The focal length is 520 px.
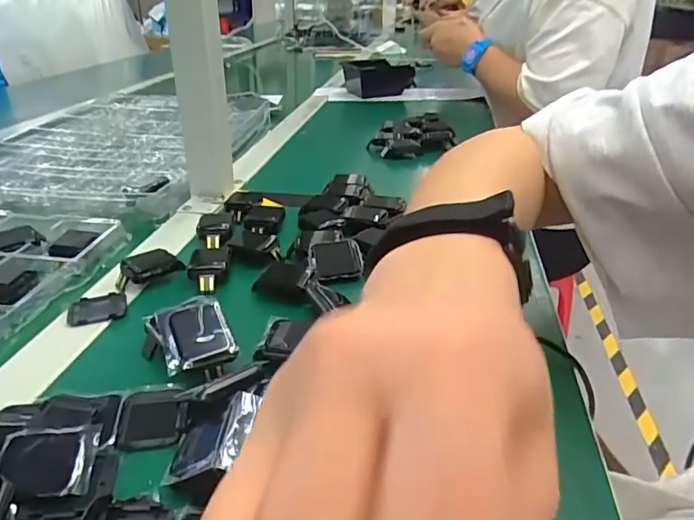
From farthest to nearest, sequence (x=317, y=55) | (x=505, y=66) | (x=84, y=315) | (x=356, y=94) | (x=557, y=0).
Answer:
(x=317, y=55) → (x=356, y=94) → (x=505, y=66) → (x=557, y=0) → (x=84, y=315)

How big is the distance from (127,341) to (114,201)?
0.728 feet

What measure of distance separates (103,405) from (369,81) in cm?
89.0

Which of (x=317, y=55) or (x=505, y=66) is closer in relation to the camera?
(x=505, y=66)

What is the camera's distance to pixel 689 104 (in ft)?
0.832

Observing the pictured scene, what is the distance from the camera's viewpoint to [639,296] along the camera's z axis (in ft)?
1.007

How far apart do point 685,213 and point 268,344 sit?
0.752 feet

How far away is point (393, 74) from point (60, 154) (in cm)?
66.4

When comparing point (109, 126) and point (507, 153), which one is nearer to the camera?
point (507, 153)

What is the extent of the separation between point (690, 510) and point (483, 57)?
700 millimetres

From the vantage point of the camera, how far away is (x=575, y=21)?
28.95 inches

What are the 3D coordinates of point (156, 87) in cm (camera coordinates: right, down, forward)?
(-44.3, -39.9, 117.3)

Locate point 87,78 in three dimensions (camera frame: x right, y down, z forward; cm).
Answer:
(-73.9, -51.6, 141.8)

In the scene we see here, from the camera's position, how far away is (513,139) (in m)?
0.327

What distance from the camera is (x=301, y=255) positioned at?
42.2cm

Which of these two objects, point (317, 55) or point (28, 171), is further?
point (317, 55)

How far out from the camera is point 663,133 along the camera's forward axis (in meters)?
0.263

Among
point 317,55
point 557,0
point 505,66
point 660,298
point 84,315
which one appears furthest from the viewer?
point 317,55

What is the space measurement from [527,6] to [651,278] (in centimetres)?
65.9

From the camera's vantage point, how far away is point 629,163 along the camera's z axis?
0.273 meters

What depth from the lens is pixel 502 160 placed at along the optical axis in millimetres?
321

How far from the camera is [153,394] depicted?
0.286m

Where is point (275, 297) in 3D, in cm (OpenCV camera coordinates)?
(-5.2, 2.7, 37.0)
